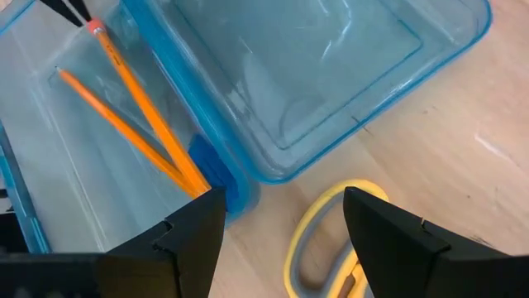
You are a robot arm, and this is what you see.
you need to point at the orange pencil @ (105,112) - up or down in your camera picture? -> up
How far to the side of the end effector does the orange pencil @ (105,112) lie (centimeters)? Positive means right. -> -12.9
